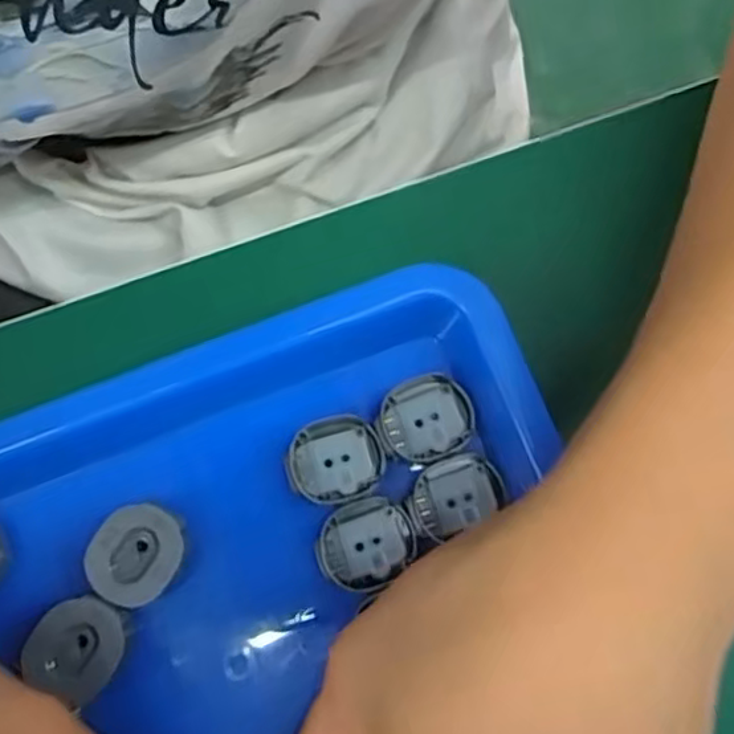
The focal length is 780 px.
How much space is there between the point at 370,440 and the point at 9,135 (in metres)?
0.165

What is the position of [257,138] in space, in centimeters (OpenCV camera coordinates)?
(-4.8, -10.0, 34.1)

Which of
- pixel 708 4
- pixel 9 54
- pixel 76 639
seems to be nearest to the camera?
pixel 76 639

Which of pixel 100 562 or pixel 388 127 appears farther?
pixel 388 127

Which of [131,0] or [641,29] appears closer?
[131,0]

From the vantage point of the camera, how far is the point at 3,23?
238 millimetres

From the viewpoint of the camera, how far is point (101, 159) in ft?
1.158

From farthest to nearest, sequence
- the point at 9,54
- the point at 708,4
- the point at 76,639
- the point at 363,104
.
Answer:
the point at 708,4 → the point at 363,104 → the point at 9,54 → the point at 76,639

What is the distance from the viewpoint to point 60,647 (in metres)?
0.217

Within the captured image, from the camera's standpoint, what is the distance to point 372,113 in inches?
14.08

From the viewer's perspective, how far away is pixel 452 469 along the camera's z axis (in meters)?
0.236

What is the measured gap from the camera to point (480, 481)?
0.767 ft

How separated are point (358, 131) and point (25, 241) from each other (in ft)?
0.519

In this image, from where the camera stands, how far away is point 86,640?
0.714 ft

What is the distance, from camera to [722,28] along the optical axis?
1035 millimetres

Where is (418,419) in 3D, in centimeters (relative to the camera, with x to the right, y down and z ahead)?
(1.6, 1.6, 23.8)

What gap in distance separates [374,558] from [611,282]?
119mm

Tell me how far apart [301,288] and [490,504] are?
11.6 centimetres

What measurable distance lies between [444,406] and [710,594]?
3.89 inches

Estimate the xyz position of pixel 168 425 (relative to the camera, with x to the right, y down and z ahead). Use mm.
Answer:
(-61, 18, 242)

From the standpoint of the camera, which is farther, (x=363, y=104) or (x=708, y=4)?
(x=708, y=4)

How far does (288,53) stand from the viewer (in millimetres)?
300

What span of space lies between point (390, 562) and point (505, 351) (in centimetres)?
7.0
